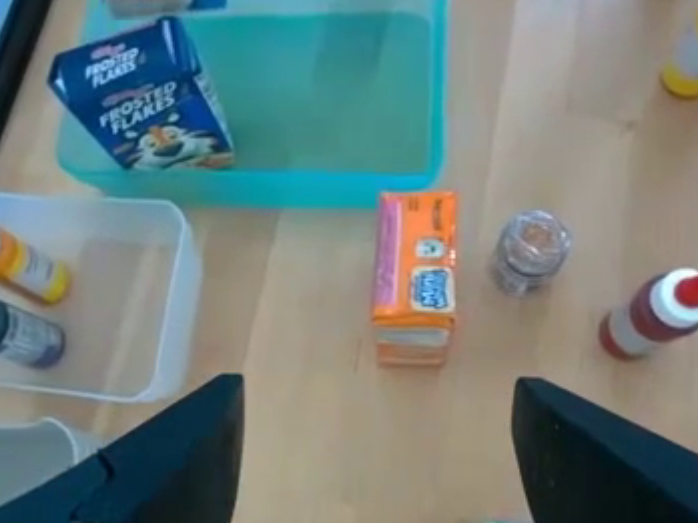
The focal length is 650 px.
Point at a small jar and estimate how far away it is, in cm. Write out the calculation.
Pixel: (532, 249)
Opposite edges: (499, 239), (559, 268)
Size in the image = sqrt((559 - 499)^2 + (268 - 239)^2) = 67 px
Physical size: about 3.8 cm
Depth = focal length * physical size / size in the image = 650 * 3.8 / 67 = 36.9 cm
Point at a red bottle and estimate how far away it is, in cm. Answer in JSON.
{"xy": [662, 311], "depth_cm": 32.6}
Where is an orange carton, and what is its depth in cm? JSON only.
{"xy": [416, 281], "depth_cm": 31.1}
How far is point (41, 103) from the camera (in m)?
0.521
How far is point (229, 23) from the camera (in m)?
0.519
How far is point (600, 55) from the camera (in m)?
0.468
